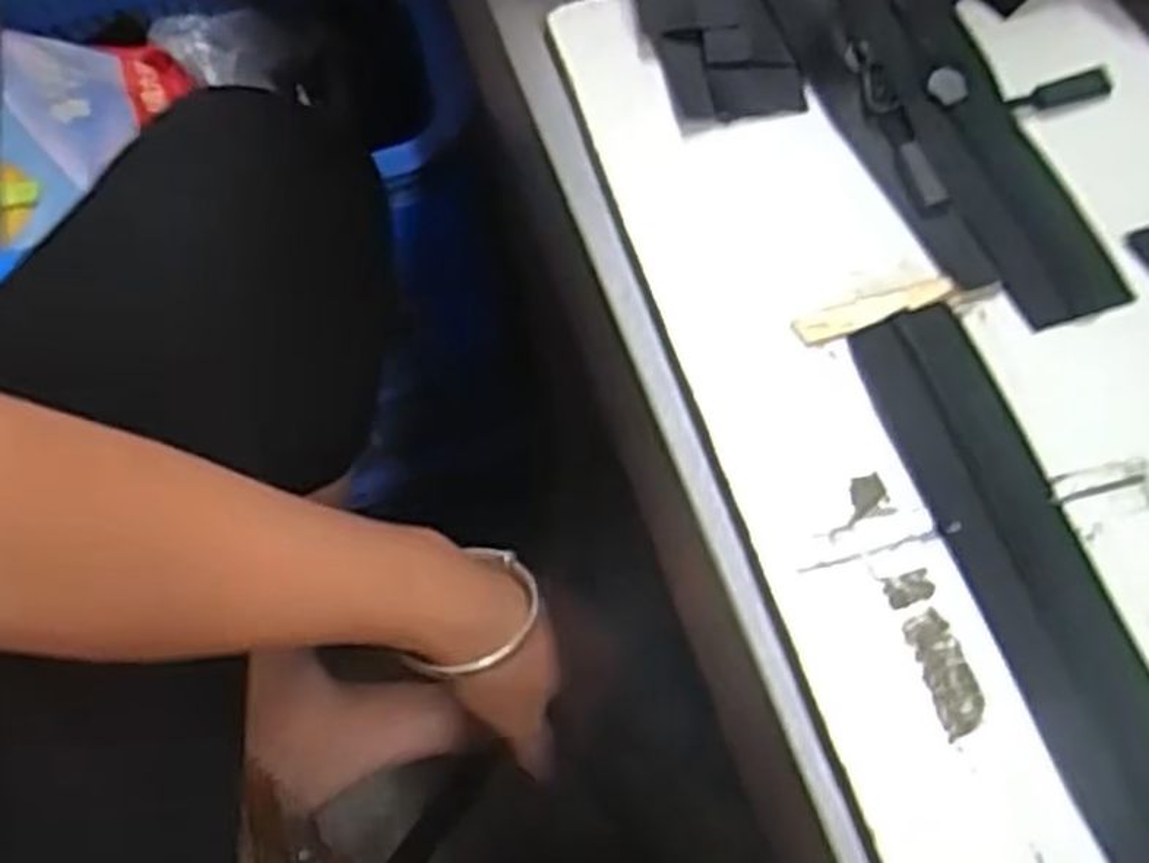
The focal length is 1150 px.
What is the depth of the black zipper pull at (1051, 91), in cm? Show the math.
Edges: (1005, 106), (1110, 79)
Real size ≈ 3.4 cm
Apparent size = √((1110 − 1005)² + (106 − 79)²) = 108 px
Depth = focal length × real size ÷ apparent size = 1150 × 3.4 ÷ 108 = 36.2 cm
